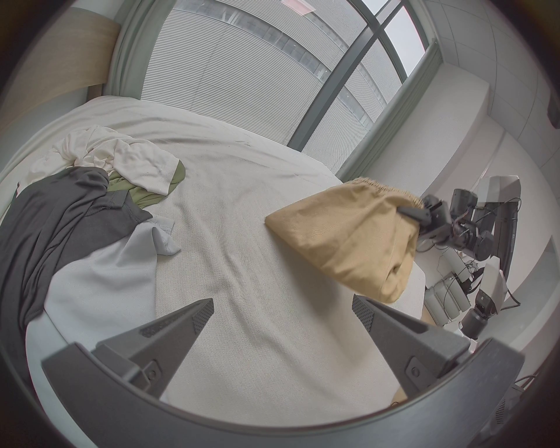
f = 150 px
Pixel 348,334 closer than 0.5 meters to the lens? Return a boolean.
True
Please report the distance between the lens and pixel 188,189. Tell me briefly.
About 0.277 meters.
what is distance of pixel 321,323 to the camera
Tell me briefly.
Roughly 0.215 meters from the viewpoint.
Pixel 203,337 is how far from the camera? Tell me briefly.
I'd estimate 0.130 meters.
